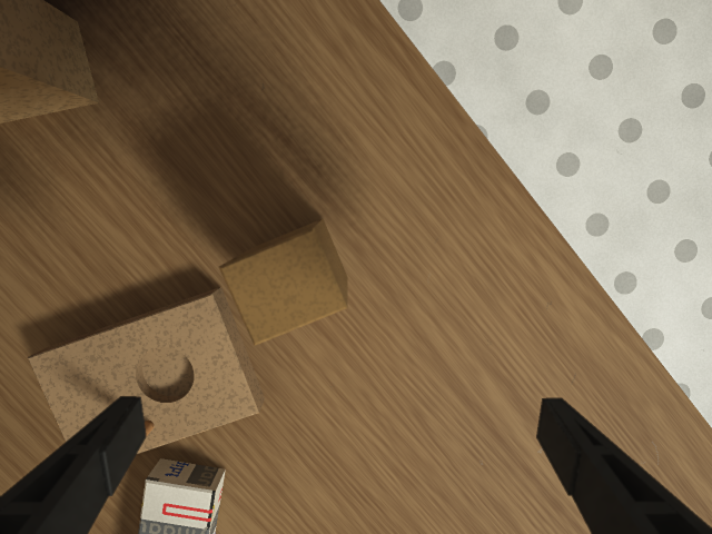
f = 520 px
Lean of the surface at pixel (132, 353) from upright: 90 deg
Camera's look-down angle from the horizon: 82 deg
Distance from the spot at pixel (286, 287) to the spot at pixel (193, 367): 74 millimeters
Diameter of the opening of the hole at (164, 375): 23 millimeters
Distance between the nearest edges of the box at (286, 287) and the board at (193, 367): 19 millimeters
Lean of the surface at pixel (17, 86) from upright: 0 deg
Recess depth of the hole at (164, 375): 7 millimeters
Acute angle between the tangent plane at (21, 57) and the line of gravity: 0 deg
